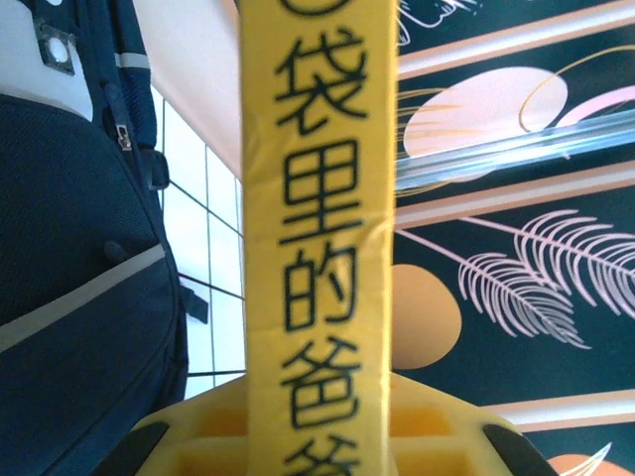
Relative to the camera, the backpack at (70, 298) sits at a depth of 184 mm.
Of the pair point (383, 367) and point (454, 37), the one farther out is point (454, 37).
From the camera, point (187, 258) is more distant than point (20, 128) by 243 mm.
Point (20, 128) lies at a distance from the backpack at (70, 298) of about 83 mm.
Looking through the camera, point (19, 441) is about 147 mm away.
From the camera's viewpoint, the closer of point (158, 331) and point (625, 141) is point (158, 331).
